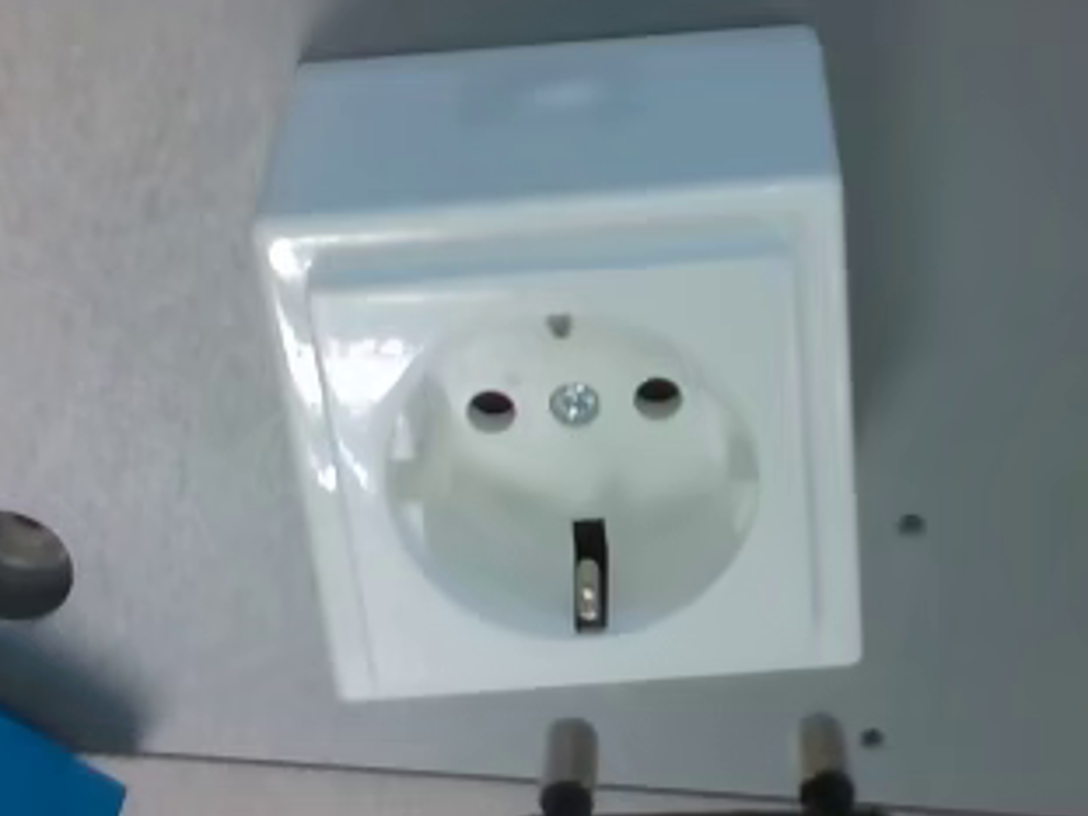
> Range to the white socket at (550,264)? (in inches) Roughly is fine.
9 in
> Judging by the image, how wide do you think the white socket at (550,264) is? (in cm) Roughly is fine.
6 cm
